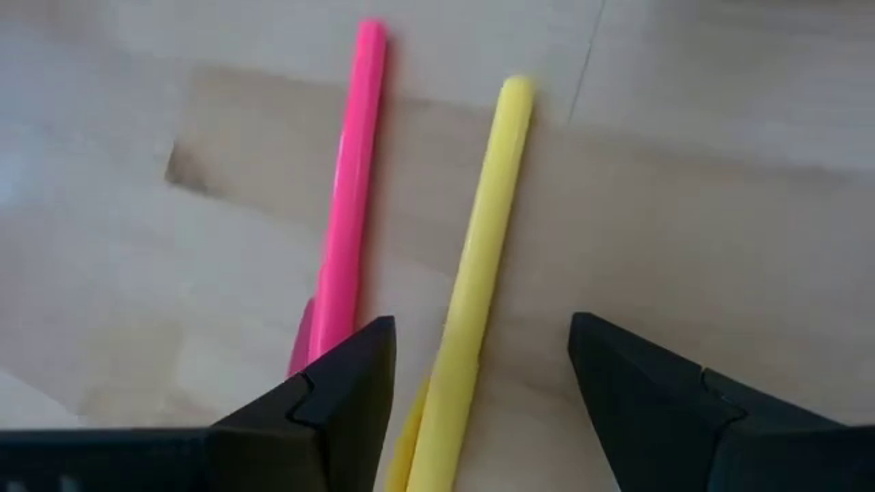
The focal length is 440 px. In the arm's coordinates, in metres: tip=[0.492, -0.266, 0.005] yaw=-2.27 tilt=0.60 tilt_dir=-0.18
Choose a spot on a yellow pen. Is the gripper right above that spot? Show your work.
Yellow pen: pixel (469, 280)
Spot straight below the gripper: (481, 327)
Error right in the picture ≈ -0.003 m
Error up in the picture ≈ 0.011 m
Picture right, in the arm's axes = (cos(yaw), sin(yaw)) = (cos(-2.27), sin(-2.27)) = (-0.644, -0.765)
Picture up, in the arm's axes = (-sin(yaw), cos(yaw)) = (0.765, -0.644)
Move = error right * picture right + error up * picture up = -0.003 * (-0.644, -0.765) + 0.011 * (0.765, -0.644) = (0.010, -0.005) m
Goal = tip + move = (0.492, -0.266) + (0.010, -0.005) = (0.502, -0.271) m
Distance to move = sqrt(0.010^2 + (-0.005)^2) = 0.011 m
Lined up (within 0.02 m)? 0.011 < 0.02, so yes
